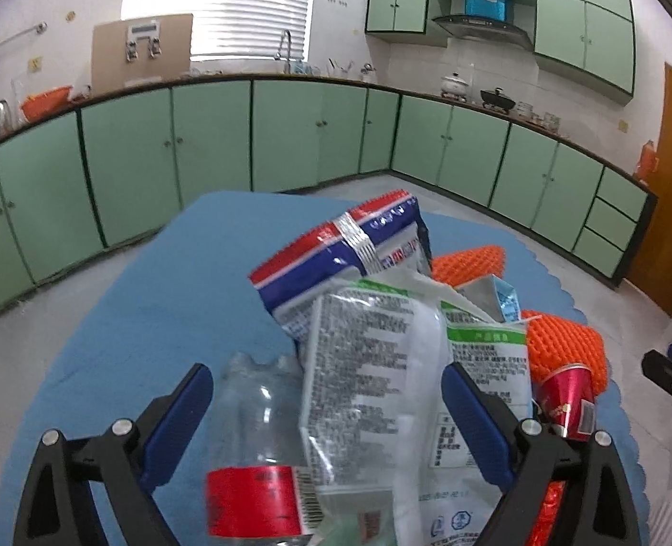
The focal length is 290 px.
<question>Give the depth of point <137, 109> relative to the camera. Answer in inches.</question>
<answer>roughly 35.7 inches</answer>
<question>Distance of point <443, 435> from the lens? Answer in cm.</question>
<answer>roughly 11.2 centimeters</answer>
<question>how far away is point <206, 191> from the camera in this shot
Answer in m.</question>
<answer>roughly 1.391 meters</answer>
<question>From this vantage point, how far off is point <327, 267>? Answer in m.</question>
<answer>roughly 0.128 meters</answer>
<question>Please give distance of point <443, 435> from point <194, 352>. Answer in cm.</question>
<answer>roughly 18.8 centimeters</answer>
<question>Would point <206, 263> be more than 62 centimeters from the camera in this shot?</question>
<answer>no</answer>
